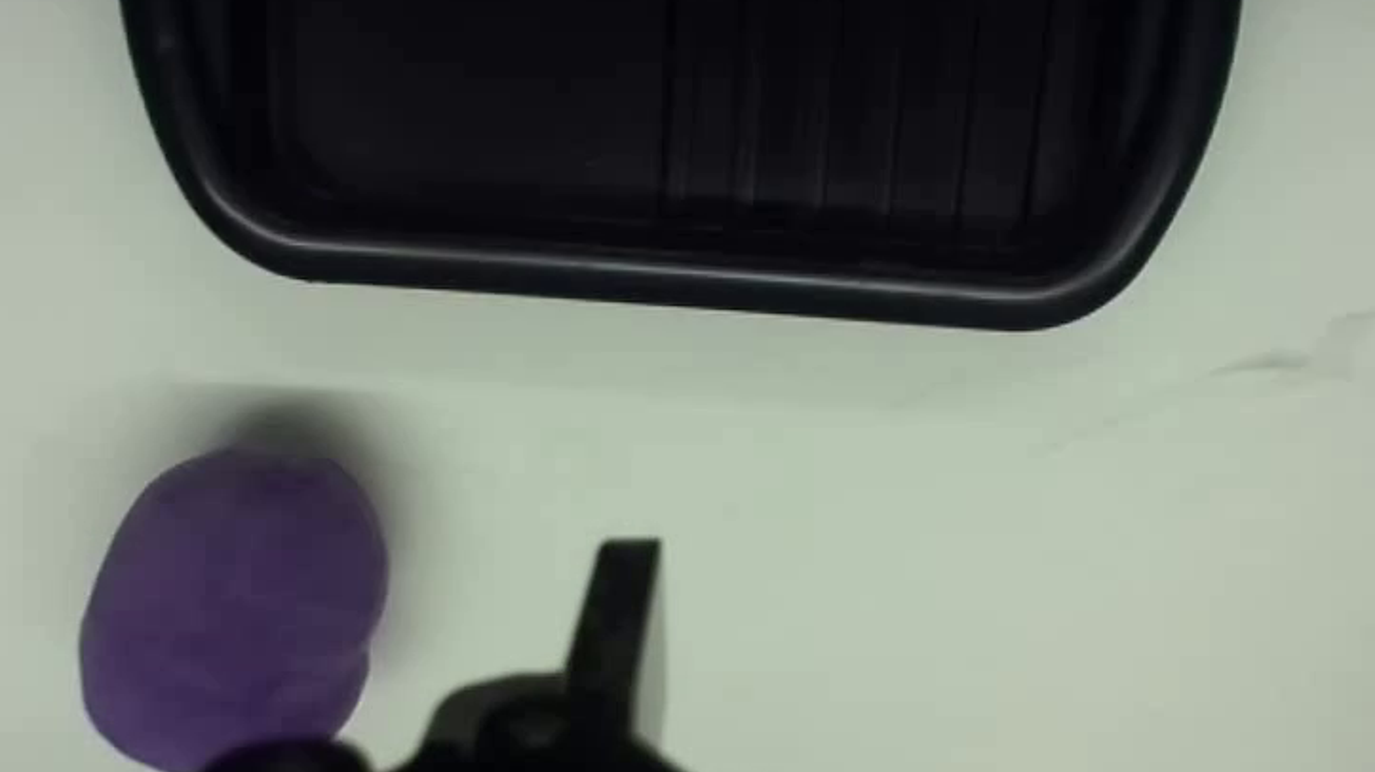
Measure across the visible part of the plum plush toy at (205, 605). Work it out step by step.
Real size ≈ 6.6 cm
Opposite edges: (98, 580), (368, 644)
Apparent size = √((368 - 98)² + (644 - 580)²) = 277 px
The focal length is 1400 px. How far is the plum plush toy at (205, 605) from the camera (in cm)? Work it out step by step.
Distance from the camera = focal length · real size / apparent size = 1400 · 6.6 / 277 = 33.4 cm
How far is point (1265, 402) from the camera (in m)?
0.37
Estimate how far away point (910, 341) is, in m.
0.37
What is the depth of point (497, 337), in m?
0.37
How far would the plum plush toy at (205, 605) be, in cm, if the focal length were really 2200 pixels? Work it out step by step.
Distance from the camera = focal length · real size / apparent size = 2200 · 6.6 / 277 = 52.4 cm
